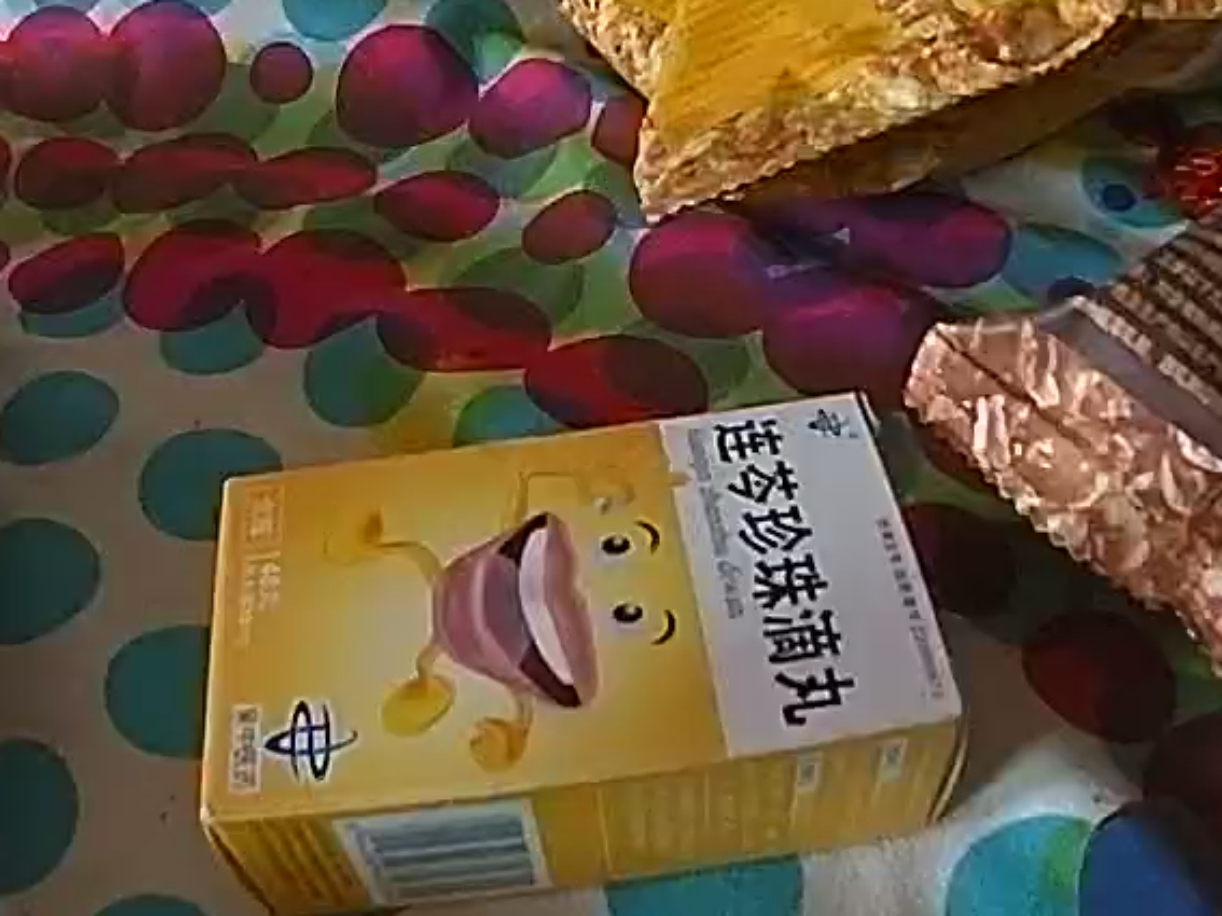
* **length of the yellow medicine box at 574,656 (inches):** 3
